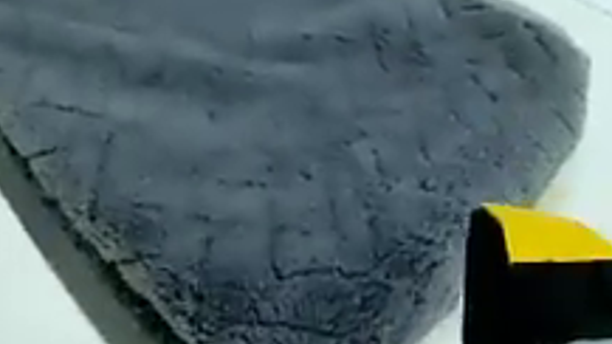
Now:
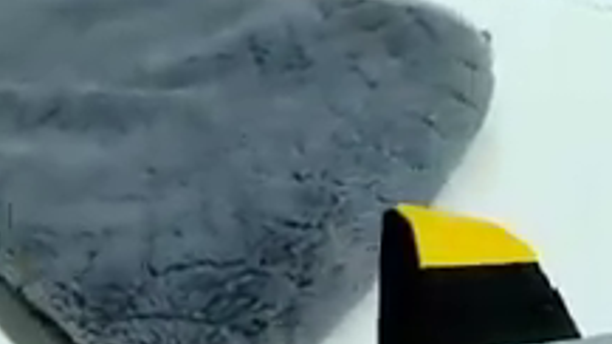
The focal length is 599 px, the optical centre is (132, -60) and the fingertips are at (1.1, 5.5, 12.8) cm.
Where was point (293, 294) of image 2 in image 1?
[409, 311]
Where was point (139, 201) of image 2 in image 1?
[257, 189]
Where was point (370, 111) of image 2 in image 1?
[496, 127]
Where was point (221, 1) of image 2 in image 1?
out of view
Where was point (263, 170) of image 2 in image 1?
[389, 174]
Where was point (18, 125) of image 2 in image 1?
[120, 81]
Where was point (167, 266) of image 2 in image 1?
[293, 269]
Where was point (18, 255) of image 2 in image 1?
[121, 231]
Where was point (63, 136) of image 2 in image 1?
[169, 101]
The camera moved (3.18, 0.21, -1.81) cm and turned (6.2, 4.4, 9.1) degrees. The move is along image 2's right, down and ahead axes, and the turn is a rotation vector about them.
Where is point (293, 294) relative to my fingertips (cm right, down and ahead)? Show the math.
Same point in image 1: (409, 311)
Lens distortion: too large to triangulate
Depth ≈ 12.5 cm
Right of the camera ≈ 4.0 cm
Down from the camera ≈ 8.7 cm
Offset = (right, down, depth) - fingertips = (4.0, 8.7, 12.5) - (1.1, 5.5, 12.8) = (2.9, 3.2, -0.3) cm
Between the fingers? no
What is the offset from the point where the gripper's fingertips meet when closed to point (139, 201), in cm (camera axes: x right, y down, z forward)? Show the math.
Same point in image 1: (257, 189)
Lens distortion: too large to triangulate
Depth ≈ 15.7 cm
Right of the camera ≈ 0.2 cm
Down from the camera ≈ 7.3 cm
Offset = (right, down, depth) - fingertips = (0.2, 7.3, 15.7) - (1.1, 5.5, 12.8) = (-0.9, 1.8, 2.9) cm
Between the fingers? no
